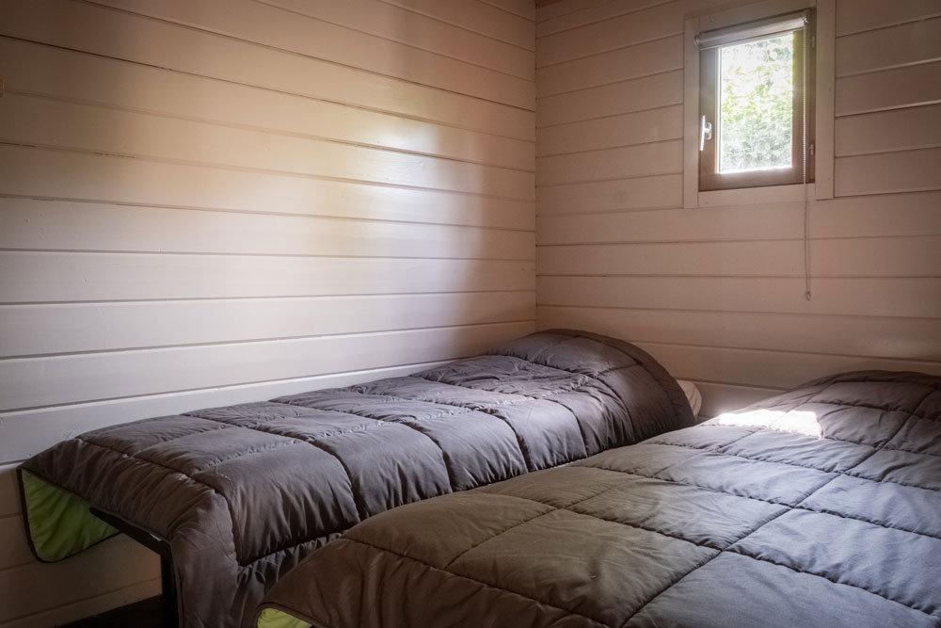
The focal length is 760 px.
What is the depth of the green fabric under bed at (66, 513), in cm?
216.4
